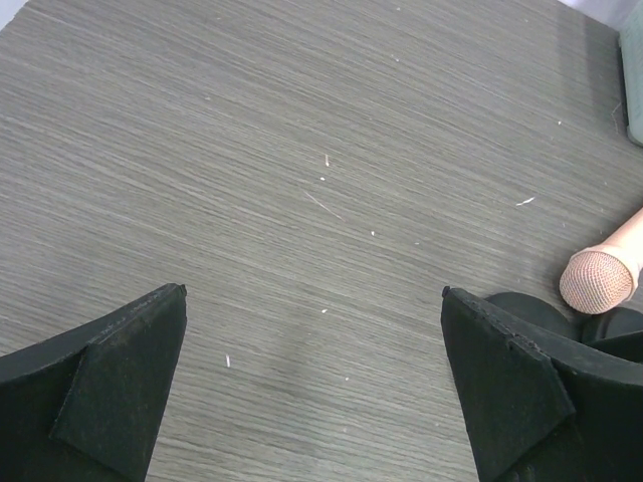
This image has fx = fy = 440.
1. 0.1 m: is the point at <423, 464> farther than that from the camera? True or false?
True
2. Quick one: depth of the point at <2, 45> (m)?
0.294 m
3. From the camera's point of view, is the point at <347, 440> more than 0.4 m away? True or false?
False
4. From the point at <81, 20>, how far is the point at <384, 300> (m)?
0.305 m
